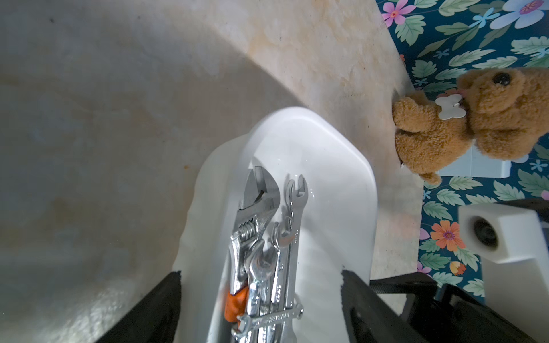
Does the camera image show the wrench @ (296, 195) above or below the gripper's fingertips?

above

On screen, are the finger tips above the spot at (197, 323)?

yes

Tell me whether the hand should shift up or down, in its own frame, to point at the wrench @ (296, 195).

down

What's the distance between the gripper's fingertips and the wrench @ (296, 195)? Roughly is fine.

11 centimeters

